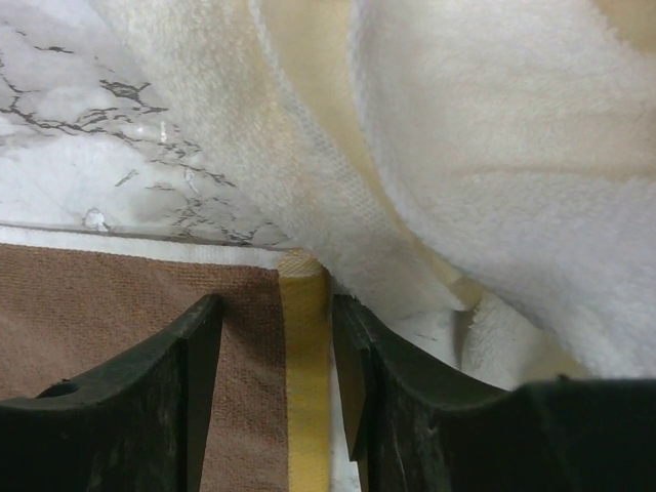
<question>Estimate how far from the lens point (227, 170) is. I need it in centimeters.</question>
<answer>12.1</answer>
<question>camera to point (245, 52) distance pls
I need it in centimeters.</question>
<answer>10.7</answer>
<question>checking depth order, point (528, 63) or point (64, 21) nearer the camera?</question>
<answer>point (528, 63)</answer>
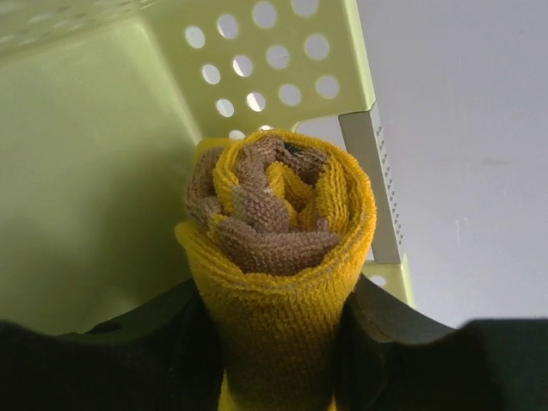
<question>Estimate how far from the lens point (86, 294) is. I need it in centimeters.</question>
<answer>12.9</answer>
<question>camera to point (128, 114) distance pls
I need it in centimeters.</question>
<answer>14.2</answer>
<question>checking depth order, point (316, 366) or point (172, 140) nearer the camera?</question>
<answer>point (316, 366)</answer>
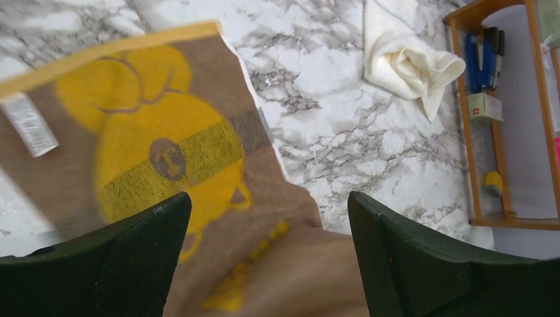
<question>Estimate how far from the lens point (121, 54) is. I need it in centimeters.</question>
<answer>27.0</answer>
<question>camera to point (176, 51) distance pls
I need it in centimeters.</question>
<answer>30.0</answer>
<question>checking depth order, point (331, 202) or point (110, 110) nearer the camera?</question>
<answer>point (110, 110)</answer>
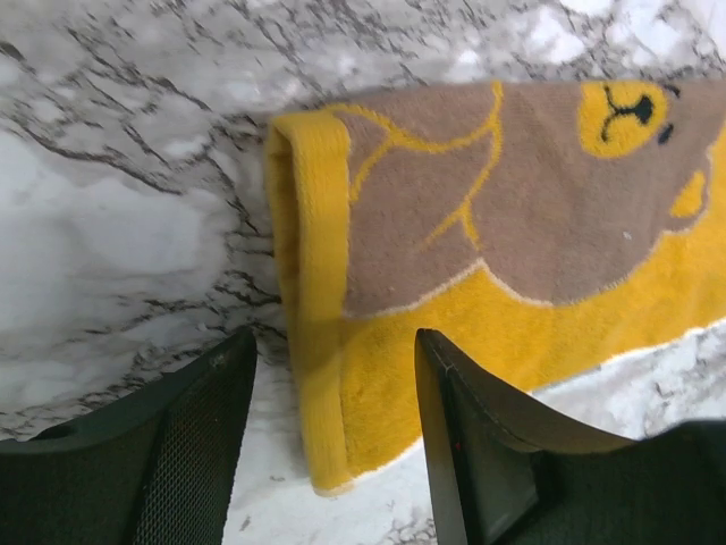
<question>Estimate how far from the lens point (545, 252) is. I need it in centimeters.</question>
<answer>19.3</answer>
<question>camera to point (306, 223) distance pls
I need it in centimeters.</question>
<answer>12.8</answer>
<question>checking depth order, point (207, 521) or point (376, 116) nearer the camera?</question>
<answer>point (207, 521)</answer>
